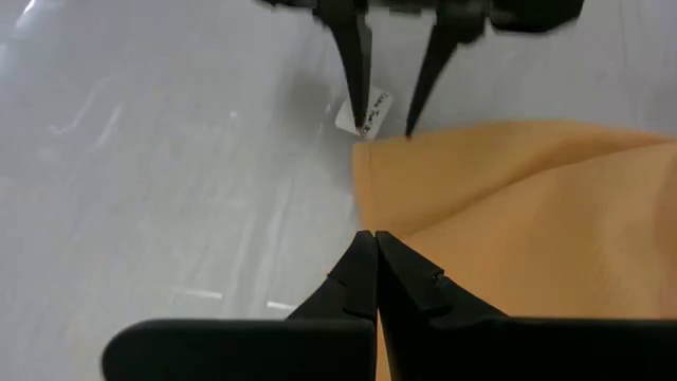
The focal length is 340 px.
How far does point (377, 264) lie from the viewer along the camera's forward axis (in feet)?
0.268

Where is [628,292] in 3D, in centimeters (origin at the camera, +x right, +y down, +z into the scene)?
(17.4, 5.9, 20.5)

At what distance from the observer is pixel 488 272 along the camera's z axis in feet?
0.716

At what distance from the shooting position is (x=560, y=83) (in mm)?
316

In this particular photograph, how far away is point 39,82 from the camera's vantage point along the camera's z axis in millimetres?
282

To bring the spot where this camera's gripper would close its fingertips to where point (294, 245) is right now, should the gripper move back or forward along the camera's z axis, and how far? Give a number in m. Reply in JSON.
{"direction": "forward", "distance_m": 0.140}

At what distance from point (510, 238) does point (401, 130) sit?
0.121m

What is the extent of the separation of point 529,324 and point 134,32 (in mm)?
376

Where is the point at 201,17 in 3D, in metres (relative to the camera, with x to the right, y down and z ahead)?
(-0.130, -0.165, 0.317)

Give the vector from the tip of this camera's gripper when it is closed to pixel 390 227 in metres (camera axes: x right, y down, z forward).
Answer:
(0.026, 0.005, 0.143)

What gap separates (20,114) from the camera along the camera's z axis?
0.270 m

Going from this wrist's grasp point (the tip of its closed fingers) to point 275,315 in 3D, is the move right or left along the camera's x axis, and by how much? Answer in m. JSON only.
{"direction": "left", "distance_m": 0.055}

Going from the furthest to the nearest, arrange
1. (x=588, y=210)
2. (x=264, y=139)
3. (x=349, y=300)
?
(x=264, y=139), (x=588, y=210), (x=349, y=300)

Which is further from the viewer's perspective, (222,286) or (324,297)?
(222,286)

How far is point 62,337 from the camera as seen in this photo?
219 millimetres

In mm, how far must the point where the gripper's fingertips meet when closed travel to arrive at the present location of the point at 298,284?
144

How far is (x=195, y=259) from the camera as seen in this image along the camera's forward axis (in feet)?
0.791

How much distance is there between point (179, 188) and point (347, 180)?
128 mm

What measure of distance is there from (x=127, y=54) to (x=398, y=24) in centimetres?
24.8

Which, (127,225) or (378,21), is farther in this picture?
(378,21)

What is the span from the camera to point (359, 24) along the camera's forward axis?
0.716 ft

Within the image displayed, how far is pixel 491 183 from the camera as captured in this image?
0.263 meters

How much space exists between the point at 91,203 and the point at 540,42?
418 millimetres

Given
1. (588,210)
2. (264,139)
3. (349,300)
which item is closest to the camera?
(349,300)

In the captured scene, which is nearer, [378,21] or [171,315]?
[171,315]

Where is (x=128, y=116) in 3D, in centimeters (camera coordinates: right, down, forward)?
(-17.3, -6.3, 27.6)

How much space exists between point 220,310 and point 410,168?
174 mm
